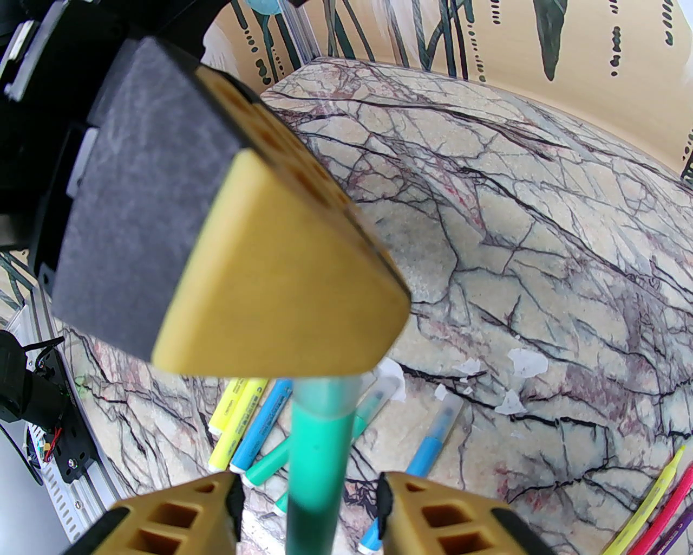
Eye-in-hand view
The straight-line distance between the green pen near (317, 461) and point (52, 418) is 410 mm.
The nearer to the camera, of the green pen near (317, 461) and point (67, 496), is the green pen near (317, 461).
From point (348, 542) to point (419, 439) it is 95 mm.
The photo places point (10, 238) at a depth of 65 mm.
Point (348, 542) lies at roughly 209 mm from the camera.
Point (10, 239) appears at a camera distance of 65 mm.
